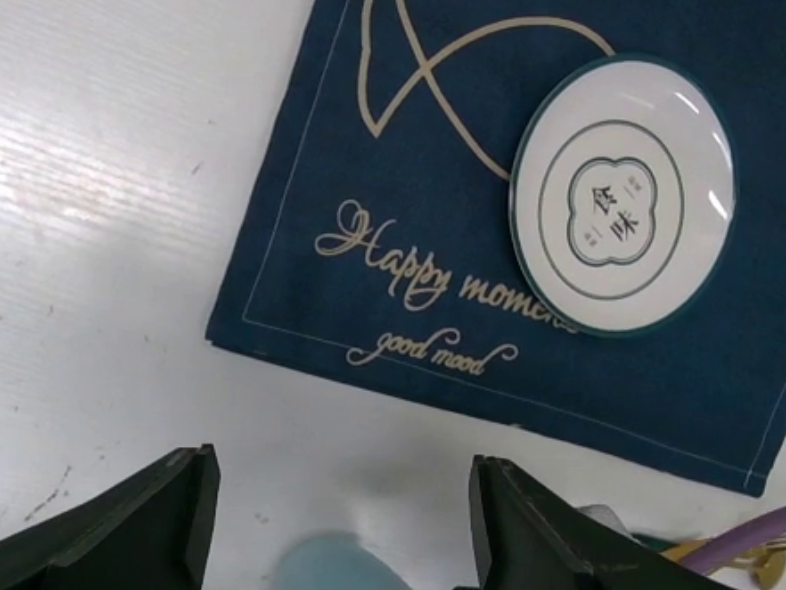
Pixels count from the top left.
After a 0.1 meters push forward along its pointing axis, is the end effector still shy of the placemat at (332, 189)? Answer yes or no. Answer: Yes.
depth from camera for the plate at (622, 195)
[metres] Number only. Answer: 0.469
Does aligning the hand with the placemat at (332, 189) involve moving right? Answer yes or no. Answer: No.
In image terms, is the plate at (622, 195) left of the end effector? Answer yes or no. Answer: No.
